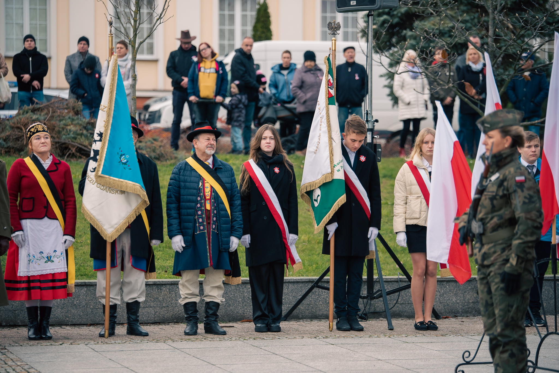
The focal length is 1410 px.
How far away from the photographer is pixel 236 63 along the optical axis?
29.2m

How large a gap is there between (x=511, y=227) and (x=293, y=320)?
696 cm

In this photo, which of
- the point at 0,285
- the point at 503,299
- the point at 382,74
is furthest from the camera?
the point at 382,74

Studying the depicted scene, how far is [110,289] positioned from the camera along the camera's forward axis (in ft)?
45.9

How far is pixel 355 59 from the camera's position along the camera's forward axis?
35.2 metres

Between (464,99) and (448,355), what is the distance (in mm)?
7056

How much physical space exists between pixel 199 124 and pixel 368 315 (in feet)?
12.3

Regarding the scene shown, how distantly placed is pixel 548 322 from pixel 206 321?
4580 mm

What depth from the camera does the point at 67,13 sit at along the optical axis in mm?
49750

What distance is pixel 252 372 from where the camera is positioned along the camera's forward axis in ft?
36.7

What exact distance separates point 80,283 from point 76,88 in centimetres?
1282

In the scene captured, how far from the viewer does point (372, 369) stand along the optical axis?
456 inches

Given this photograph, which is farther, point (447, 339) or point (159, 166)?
point (159, 166)

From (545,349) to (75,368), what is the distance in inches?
185

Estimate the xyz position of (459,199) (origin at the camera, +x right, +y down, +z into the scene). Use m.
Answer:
(1.85, 0.13, 14.49)

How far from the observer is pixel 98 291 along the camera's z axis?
14.1 metres

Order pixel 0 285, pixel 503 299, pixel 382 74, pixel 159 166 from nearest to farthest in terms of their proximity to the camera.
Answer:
pixel 503 299
pixel 0 285
pixel 159 166
pixel 382 74

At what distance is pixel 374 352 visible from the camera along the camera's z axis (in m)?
12.9

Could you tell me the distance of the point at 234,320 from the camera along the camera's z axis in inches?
639

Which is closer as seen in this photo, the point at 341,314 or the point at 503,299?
the point at 503,299

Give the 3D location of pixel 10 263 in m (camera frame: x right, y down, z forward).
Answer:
(-2.64, 0.76, 13.84)

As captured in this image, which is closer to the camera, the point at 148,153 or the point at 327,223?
the point at 327,223

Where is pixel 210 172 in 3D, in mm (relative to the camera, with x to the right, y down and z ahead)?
(-700, -142, 14367)
